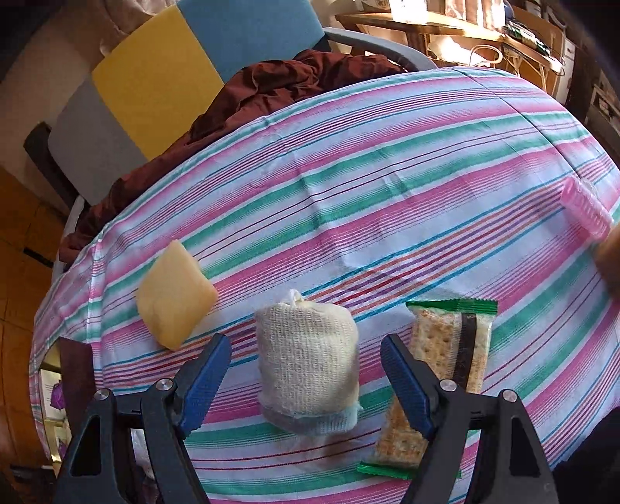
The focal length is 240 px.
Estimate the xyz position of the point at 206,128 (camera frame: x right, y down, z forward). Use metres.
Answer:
(-0.187, -0.272, 0.368)

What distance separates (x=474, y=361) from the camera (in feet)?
0.315

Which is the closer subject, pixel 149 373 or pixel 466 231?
pixel 466 231

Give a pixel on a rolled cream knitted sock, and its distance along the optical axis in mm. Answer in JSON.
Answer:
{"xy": [307, 368], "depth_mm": 104}

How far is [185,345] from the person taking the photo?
17.4 centimetres

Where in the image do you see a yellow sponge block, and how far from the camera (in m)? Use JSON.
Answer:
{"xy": [176, 295], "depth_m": 0.156}

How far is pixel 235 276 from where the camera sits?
0.186 m

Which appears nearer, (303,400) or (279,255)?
(303,400)

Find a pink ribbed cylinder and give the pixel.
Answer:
(587,211)

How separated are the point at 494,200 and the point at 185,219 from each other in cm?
30.1

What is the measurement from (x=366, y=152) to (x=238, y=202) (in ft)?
0.432

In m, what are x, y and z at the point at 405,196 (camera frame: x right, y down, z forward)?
(0.080, -0.059, 0.170)

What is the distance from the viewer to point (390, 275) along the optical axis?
15.1cm

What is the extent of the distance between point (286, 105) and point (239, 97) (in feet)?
0.298

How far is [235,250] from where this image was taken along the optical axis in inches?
7.73

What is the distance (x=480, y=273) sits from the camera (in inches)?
5.15

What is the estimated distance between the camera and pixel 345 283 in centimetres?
15.8

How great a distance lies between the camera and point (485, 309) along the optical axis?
0.365 feet

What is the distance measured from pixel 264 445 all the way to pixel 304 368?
0.080m

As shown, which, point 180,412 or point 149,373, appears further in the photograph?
point 149,373
